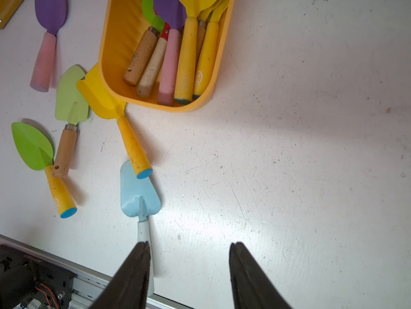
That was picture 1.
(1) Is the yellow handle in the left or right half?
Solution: Left.
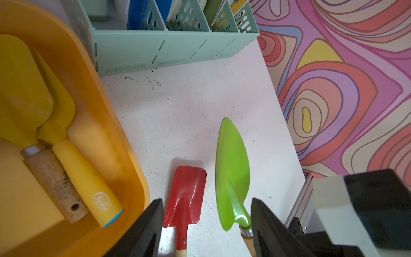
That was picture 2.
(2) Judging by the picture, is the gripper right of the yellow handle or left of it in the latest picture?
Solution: Right.
